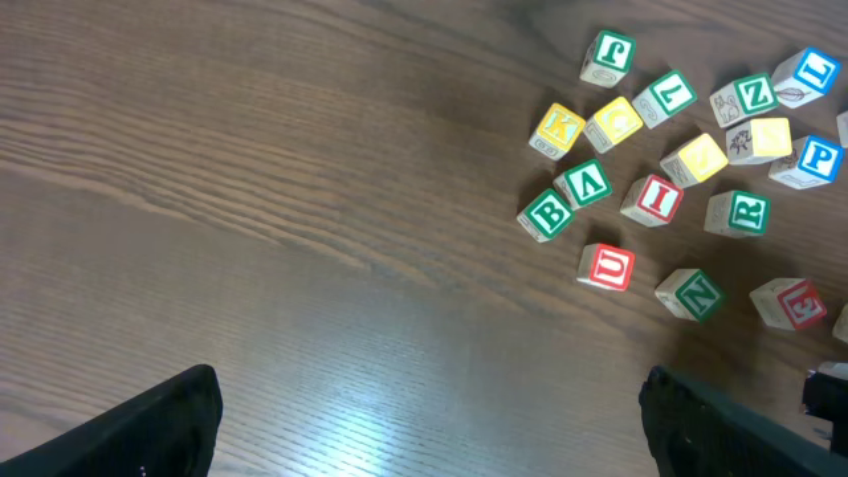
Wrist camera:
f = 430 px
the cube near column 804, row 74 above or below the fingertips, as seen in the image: above
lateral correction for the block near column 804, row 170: right
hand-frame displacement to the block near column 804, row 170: right 297 mm, down 26 mm, forward 255 mm
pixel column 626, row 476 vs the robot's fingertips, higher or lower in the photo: lower
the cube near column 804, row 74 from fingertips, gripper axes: right 302 mm, up 40 mm, forward 295 mm
